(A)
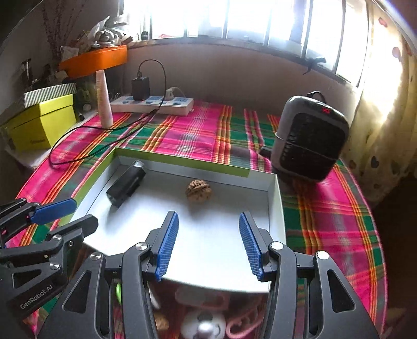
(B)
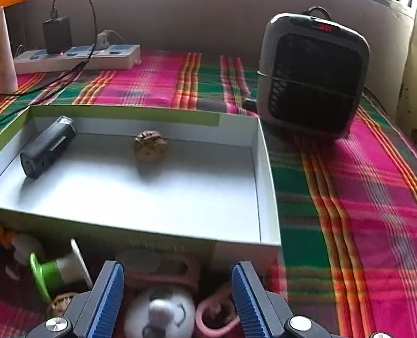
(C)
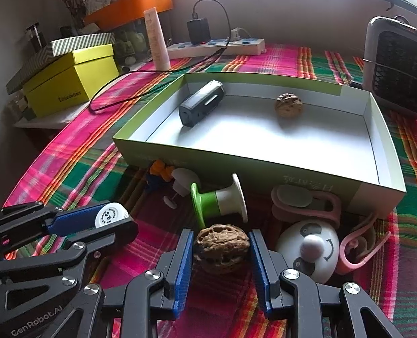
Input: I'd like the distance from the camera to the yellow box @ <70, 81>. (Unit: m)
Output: 0.360
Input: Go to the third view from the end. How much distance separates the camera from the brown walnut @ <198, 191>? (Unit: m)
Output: 0.189
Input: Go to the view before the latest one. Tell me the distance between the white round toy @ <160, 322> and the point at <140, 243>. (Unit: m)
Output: 0.047
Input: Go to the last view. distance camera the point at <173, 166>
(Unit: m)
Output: 0.164
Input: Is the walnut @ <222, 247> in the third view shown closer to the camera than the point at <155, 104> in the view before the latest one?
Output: Yes.
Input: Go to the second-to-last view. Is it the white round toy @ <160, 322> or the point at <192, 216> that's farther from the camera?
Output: point at <192, 216>
